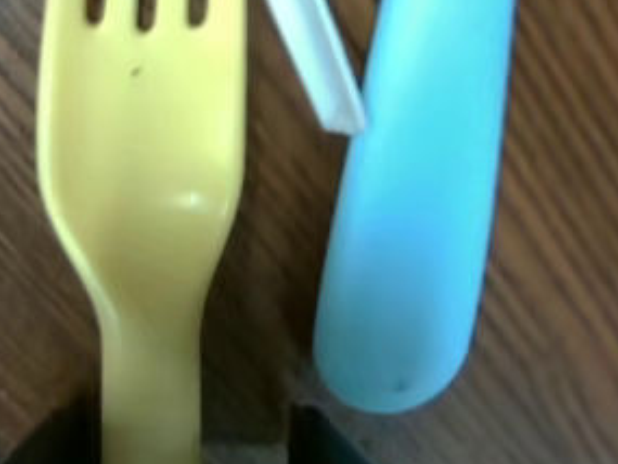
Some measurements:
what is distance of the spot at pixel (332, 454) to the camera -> 8.1 cm from the camera.
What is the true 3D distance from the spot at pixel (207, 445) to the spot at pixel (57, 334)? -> approx 2.7 cm
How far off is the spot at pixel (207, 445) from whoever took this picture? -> Close to 10.2 cm.
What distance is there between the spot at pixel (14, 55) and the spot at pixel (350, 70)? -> Best guess: 4.2 cm.
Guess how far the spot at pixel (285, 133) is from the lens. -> About 9.4 cm.
